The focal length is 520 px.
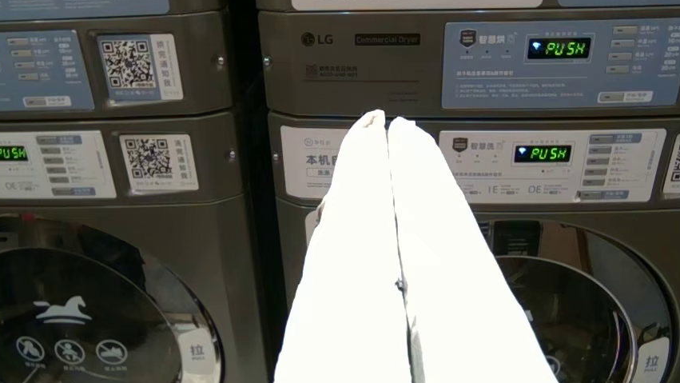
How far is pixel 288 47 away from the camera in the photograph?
0.636m

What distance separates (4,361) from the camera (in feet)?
3.130

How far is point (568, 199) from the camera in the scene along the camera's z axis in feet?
2.279

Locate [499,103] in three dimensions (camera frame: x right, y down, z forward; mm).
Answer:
(194, -108, 635)

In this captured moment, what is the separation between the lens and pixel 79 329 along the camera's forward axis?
90.4 cm

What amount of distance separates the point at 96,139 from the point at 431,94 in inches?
17.75

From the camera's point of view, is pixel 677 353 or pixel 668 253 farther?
pixel 677 353

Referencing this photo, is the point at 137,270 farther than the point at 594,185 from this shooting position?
Yes

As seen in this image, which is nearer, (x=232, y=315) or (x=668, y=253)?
(x=668, y=253)

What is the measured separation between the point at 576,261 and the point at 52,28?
767 millimetres

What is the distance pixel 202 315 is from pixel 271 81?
16.51 inches

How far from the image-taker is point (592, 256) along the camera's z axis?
748mm

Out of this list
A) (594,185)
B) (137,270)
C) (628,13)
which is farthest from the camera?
(137,270)

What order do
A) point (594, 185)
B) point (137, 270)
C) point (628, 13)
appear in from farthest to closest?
1. point (137, 270)
2. point (594, 185)
3. point (628, 13)

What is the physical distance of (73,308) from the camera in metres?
0.881

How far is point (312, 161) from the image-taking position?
705 mm

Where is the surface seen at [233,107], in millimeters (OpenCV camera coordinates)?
(-146, -116, 715)

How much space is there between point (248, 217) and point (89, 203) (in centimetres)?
22.8

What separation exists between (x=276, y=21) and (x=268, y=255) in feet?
1.294

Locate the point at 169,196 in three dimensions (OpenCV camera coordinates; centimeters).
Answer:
(-24.5, 0.6, 75.3)

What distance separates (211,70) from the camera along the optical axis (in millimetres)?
677

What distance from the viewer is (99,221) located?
77.5 cm

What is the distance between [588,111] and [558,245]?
0.205 m
